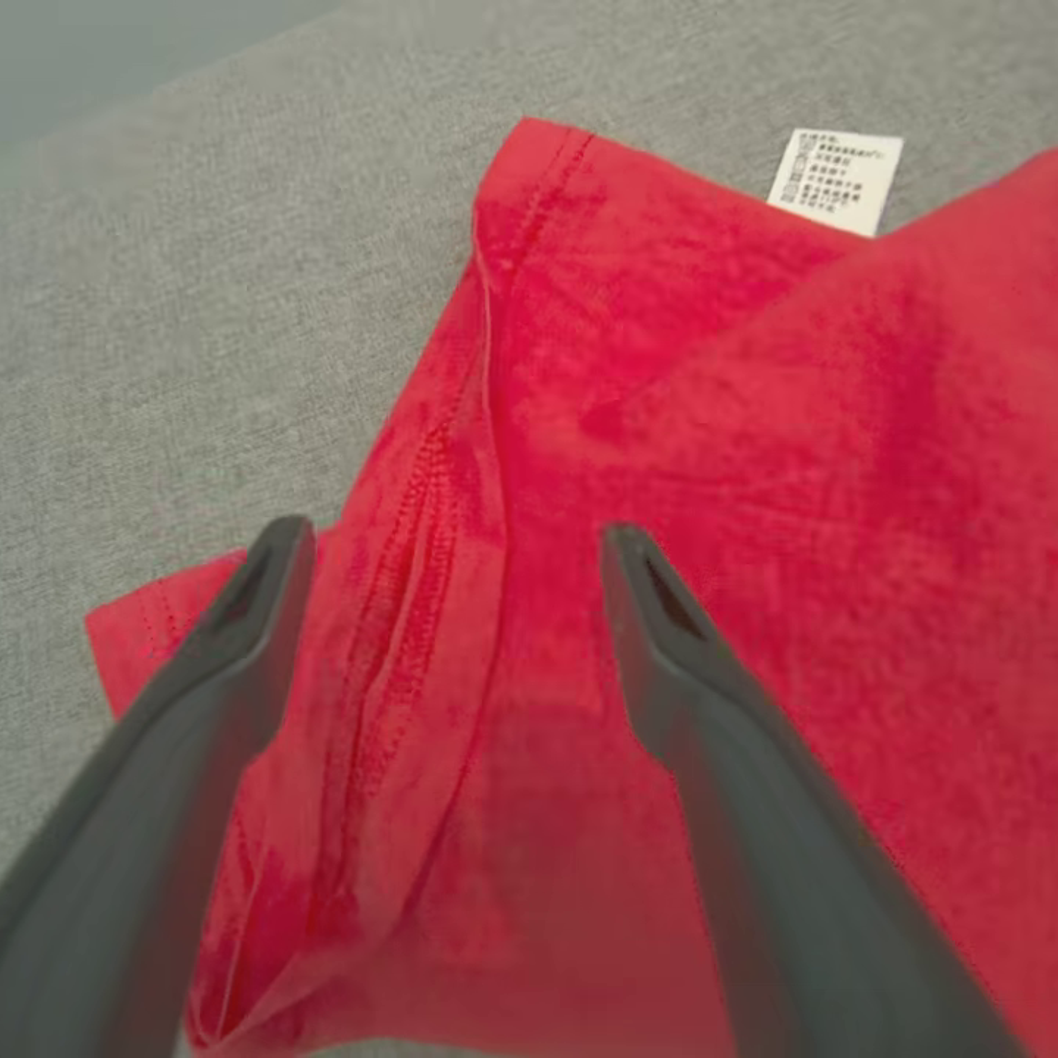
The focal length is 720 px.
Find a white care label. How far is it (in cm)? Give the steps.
Pixel: (829, 188)
Edges: (783, 156), (889, 189)
Size in the image = √((889 - 783)² + (189 - 156)²) = 111 px
True size ≈ 2.6 cm
Depth = focal length · true size / size in the image = 720 · 2.6 / 111 = 16.9 cm
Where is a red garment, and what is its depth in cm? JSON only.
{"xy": [980, 443], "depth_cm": 12.6}
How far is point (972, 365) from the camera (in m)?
0.129
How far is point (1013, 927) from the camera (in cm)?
11.8
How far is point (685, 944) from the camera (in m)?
0.126
